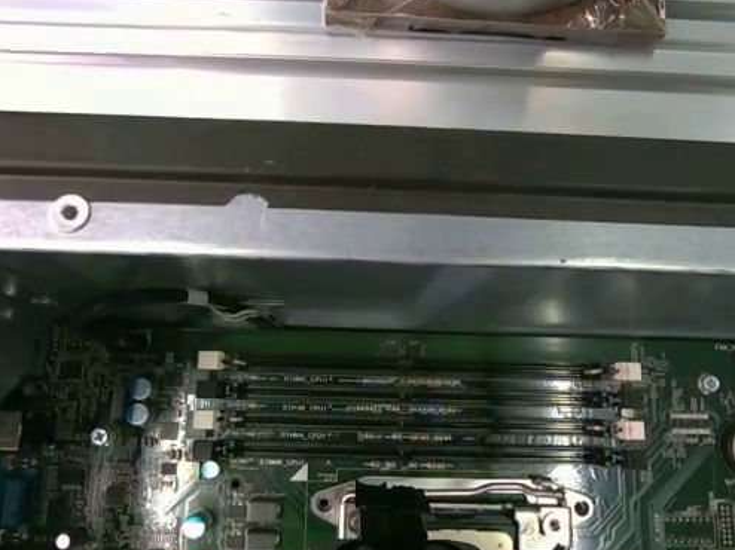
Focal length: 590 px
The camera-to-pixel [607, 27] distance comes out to 27.4 cm.
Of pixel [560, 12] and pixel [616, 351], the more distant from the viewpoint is pixel [560, 12].
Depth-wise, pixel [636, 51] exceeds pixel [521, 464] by 6.4 cm.
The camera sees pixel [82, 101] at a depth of 25.2 cm.
